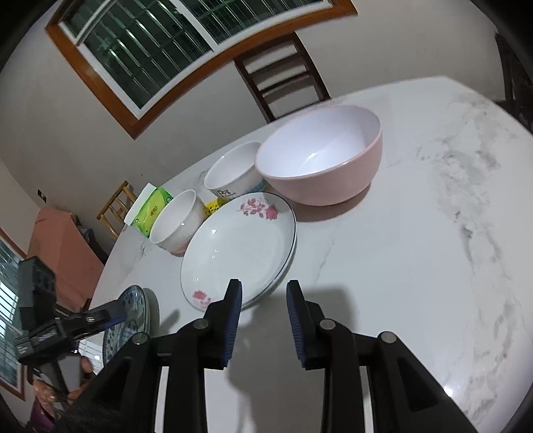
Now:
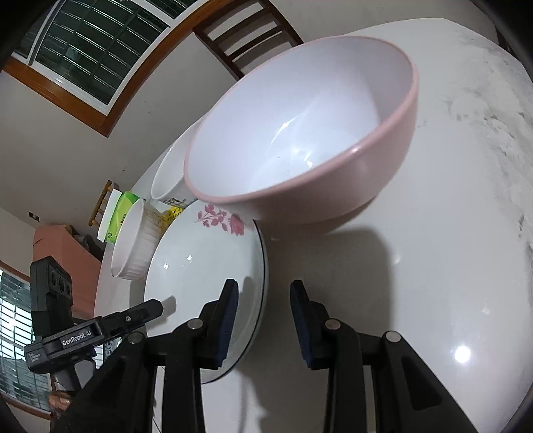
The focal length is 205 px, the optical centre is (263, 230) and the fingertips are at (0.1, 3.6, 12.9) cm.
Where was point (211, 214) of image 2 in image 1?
[251, 206]
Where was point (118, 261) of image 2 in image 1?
[158, 235]
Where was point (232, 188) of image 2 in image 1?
[284, 173]
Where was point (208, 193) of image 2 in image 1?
[271, 174]
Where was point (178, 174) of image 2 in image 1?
[235, 170]
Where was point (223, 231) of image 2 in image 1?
[259, 218]
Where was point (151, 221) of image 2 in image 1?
[200, 206]
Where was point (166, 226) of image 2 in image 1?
[211, 213]
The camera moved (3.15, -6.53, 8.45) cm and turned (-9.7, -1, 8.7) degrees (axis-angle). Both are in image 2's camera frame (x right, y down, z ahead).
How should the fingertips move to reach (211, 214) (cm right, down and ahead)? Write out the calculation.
Match in image 1: (251, 206)
Lens distortion: small
Corrected for the turn = (251, 206) rotated by (9.7, 1, -8.7) degrees = (248, 172)
Parallax in y = 172 - 214 = -42 px
Pixels from centre = 172 - 230 = -58 px
Depth = (focal length * move down - pixels from centre * move ahead) / parallax = (205 * (-6.53) - (-58) * 8.45) / (-42) = (-1338.65 - (-490.1)) / (-42) = -848.55 / (-42) = 20.2 cm
Right of the camera ~ -5.3 cm
Down from the camera ~ -1.6 cm
From the fingertips = (right, down, depth) - fingertips = (-5.3, -1.6, 20.2) - (0.1, 3.6, 12.9) = (-5.4, -5.2, 7.3) cm
Between the fingers? no
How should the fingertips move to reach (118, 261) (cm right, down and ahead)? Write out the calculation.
Match in image 1: (158, 235)
Lens distortion: too large to triangulate
Depth by eye ~ 25.1 cm
Right of the camera ~ -21.8 cm
Down from the camera ~ 4.6 cm
From the fingertips = (right, down, depth) - fingertips = (-21.8, 4.6, 25.1) - (0.1, 3.6, 12.9) = (-21.9, 1.0, 12.2) cm
Between the fingers? no
